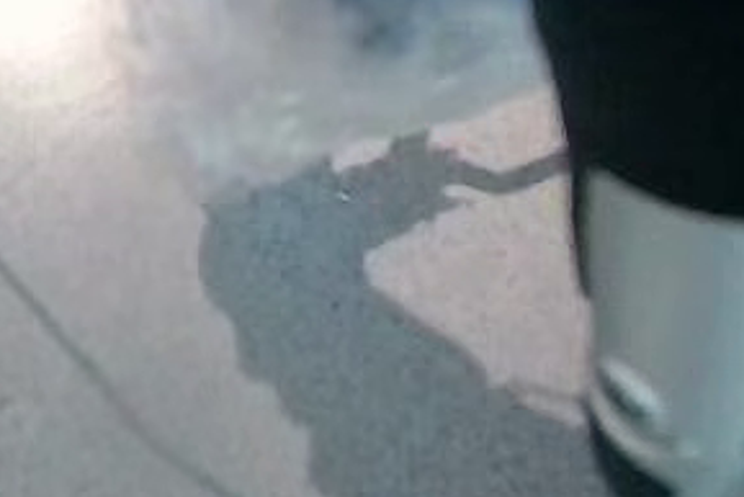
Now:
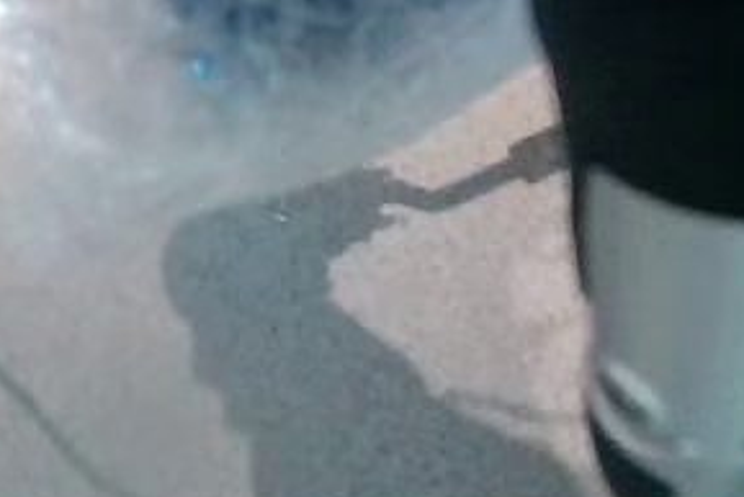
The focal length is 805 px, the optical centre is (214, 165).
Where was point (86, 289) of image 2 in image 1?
[150, 261]
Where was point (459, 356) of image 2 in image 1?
[523, 339]
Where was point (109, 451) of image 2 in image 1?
[171, 422]
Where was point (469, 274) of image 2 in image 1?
[535, 257]
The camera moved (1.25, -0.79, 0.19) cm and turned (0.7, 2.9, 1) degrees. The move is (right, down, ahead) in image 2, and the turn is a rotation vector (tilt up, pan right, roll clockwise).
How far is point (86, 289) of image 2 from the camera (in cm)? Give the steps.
Match in image 1: (150, 261)
Lens distortion: small
Without the rotation = (150, 261) rotated by (-0.7, -2.9, -1) degrees = (110, 273)
Disparity in x = 110 - 86 = 24 px
Pixels from centre = 110 - 214 = -104 px
Depth = (focal length * move right - pixels from centre * move ahead) / disparity = (805 * 1.25 - (-104) * 0.19) / 24 = (1006.25 - (-19.76)) / 24 = 1026.01 / 24 = 42.8 cm
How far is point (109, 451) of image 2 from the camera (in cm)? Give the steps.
Match in image 1: (171, 422)
Lens distortion: small
Without the rotation = (171, 422) rotated by (-0.7, -2.9, -1) degrees = (134, 435)
Disparity in x = 134 - 109 = 25 px
Pixels from centre = 134 - 214 = -80 px
Depth = (focal length * move right - pixels from centre * move ahead) / disparity = (805 * 1.25 - (-80) * 0.19) / 25 = (1006.25 - (-15.2)) / 25 = 1021.45 / 25 = 40.9 cm
